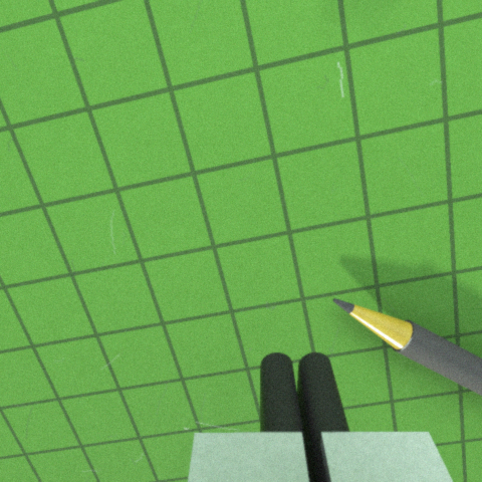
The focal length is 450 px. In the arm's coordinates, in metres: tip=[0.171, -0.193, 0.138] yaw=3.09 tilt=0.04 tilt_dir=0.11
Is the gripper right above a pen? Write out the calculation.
Pen: pixel (466, 369)
Going straight down, the gripper lands at: (285, 298)
Gap right in the image ≈ 0.052 m
Gap up in the image ≈ -0.016 m
Image right, in the arm's axes = (cos(yaw), sin(yaw)) = (cos(3.09), sin(3.09)) = (-0.999, 0.052)
Image up, in the arm's axes = (-sin(yaw), cos(yaw)) = (-0.052, -0.999)
Move = gap right · image right + gap up · image up = 0.052 · (-0.999, 0.052) + (-0.016) · (-0.052, -0.999) = (-0.051, 0.019) m
New position = tip + move = (0.171, -0.193) + (-0.051, 0.019) = (0.120, -0.174) m
Length of the move = √((-0.051)² + 0.019²) = 0.054 m
Lined up (within 0.02 m)? 0.054 ≥ 0.02, so no
